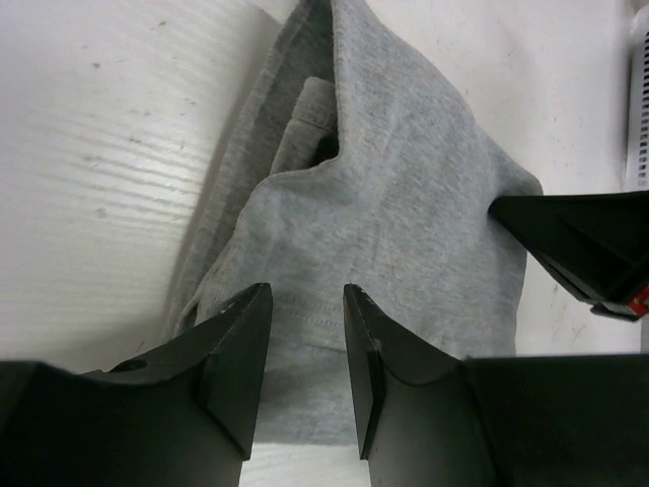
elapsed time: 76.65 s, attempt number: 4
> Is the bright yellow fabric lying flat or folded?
The fabric is grey, not yellow, and it's folded.
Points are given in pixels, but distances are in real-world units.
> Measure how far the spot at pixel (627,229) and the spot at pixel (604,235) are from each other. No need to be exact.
Approximately 11 mm
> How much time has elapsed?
76.65 s
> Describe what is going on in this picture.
A folded grey piece of fabric lies on a pale, marked surface. The black jaws of a gripper are open at the bottom of the view, and another black pointed tool reaches in from the right and touches the fabric's edge. Part of a white object with small holes shows at the upper right.
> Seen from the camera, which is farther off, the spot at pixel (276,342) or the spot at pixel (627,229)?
The spot at pixel (627,229)
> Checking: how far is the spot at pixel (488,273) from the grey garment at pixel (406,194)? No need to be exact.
Approximately 95 mm
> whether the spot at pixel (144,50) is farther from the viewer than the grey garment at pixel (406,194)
No
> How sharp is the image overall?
It is a little soft and grainy, but the main shapes are clear.
